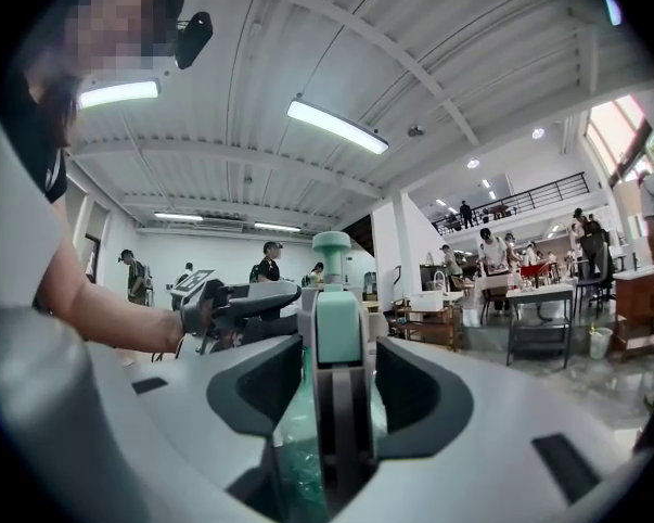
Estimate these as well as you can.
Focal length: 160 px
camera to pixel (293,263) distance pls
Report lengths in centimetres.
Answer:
About 488.9 centimetres.
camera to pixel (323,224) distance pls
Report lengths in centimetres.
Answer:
About 441.4 centimetres.
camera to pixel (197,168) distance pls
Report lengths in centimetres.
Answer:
About 210.3 centimetres.
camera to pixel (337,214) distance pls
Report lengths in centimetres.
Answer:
About 430.4 centimetres.
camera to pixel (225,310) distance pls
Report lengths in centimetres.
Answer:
About 17.2 centimetres.
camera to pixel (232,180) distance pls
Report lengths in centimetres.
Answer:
About 259.8 centimetres.
